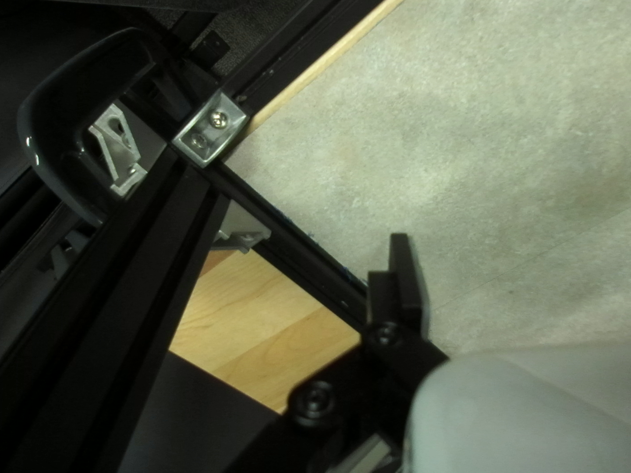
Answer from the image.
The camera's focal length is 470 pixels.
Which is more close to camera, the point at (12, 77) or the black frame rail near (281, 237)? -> black frame rail near (281, 237)
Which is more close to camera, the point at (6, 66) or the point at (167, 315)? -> point at (167, 315)
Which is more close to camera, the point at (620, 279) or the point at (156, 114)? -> point at (156, 114)
